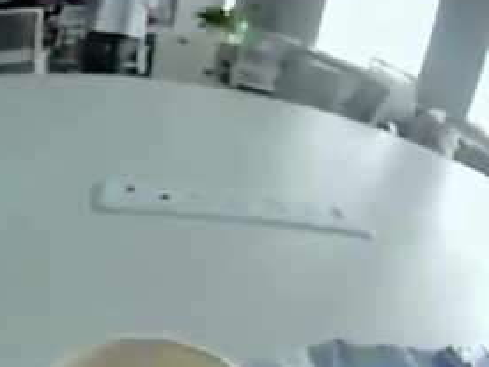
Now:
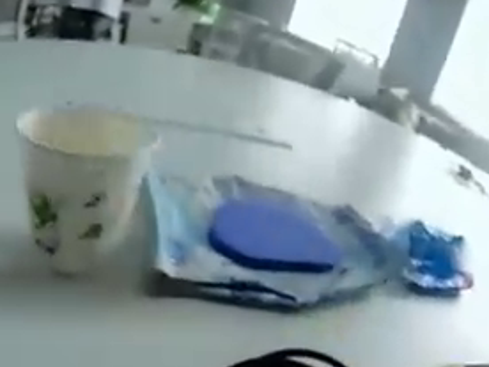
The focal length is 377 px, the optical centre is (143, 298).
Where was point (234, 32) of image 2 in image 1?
[264, 53]
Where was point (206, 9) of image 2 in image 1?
[233, 28]
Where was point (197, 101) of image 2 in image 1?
[256, 168]
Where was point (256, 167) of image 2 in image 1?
[343, 286]
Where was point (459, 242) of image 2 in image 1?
out of view
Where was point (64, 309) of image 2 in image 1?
out of view
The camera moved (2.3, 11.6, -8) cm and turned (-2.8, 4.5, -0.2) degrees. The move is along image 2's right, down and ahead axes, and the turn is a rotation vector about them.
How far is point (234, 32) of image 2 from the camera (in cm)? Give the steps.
In image 1: (264, 53)
Lens distortion: too large to triangulate
Depth by eye ≈ 239.3 cm
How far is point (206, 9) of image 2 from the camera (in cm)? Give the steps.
In image 1: (233, 28)
Lens distortion: too large to triangulate
Depth by eye ≈ 251.5 cm
